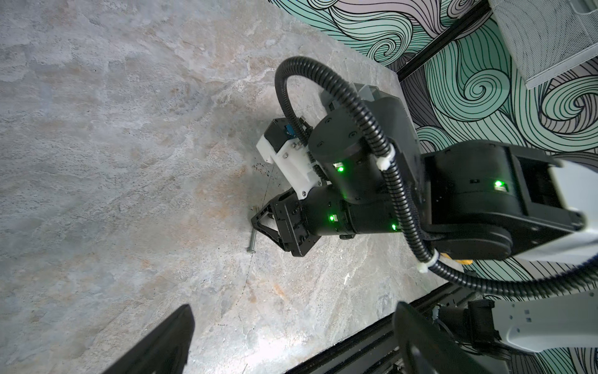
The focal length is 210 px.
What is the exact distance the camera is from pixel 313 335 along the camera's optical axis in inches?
12.76

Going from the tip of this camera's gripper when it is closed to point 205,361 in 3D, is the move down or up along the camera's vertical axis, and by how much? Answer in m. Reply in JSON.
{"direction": "down", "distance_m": 0.135}

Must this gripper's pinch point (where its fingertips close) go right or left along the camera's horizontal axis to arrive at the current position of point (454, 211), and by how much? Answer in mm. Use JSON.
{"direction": "right", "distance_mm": 111}

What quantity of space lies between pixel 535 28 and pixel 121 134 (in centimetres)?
87.7

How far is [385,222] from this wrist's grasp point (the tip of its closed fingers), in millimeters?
121

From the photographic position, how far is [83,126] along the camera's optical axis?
0.802 ft

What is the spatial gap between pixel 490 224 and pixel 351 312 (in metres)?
0.303

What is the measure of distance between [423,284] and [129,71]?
2.278 ft

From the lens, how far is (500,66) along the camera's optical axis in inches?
24.62

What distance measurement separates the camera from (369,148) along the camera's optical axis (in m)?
0.140

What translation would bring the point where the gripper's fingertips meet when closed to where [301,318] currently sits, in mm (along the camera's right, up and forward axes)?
(10, -133, 227)

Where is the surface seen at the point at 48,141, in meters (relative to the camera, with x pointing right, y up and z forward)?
(-0.265, 0.049, 0.225)

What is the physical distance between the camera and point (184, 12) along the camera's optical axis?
36.6 centimetres

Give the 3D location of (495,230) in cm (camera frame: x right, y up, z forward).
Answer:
(12.7, -2.4, 13.3)

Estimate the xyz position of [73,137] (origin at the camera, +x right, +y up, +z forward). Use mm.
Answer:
(-252, 57, 237)

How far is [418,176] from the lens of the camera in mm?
146

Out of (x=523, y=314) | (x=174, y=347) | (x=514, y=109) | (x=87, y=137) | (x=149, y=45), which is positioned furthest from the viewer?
(x=514, y=109)

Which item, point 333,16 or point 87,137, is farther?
point 333,16

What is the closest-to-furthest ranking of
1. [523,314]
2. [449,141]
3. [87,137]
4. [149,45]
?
[87,137]
[149,45]
[523,314]
[449,141]

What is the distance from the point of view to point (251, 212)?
32.6cm

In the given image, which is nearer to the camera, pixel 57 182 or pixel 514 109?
pixel 57 182

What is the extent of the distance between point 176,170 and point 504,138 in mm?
862

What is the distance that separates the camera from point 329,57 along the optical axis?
587 millimetres

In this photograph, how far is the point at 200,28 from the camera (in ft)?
1.232

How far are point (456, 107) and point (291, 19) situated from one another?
60.9cm

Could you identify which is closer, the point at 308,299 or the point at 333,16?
the point at 308,299

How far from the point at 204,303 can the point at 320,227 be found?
0.169m
